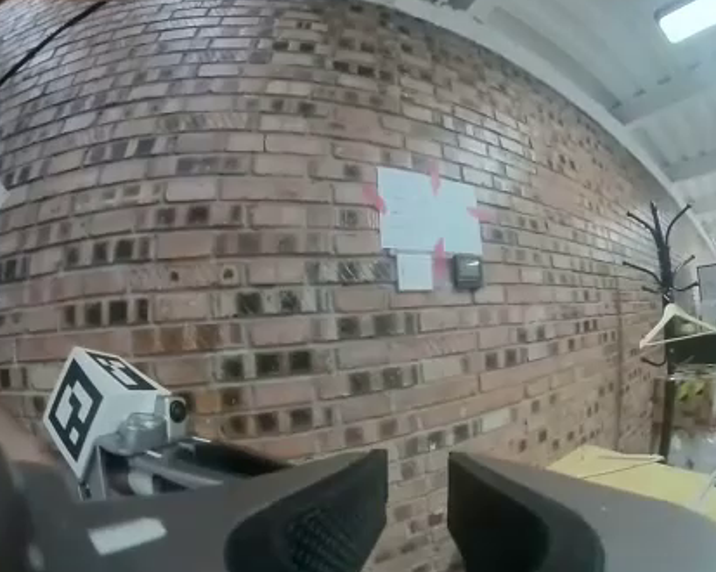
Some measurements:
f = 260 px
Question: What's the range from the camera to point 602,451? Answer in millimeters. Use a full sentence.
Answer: From the viewpoint of this photo, point 602,451 is 570 millimeters away.

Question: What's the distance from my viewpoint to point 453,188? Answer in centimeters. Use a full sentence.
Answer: Point 453,188 has a depth from the camera of 68.6 centimeters.

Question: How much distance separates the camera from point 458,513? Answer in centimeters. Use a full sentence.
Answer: Measured from the camera, point 458,513 is 7.7 centimeters away.

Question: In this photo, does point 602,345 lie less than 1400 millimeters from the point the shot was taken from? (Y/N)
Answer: Y

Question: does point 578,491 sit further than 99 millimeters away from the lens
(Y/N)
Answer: N

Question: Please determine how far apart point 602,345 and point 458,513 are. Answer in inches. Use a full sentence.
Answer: The distance separating point 602,345 and point 458,513 is roughly 47.4 inches.

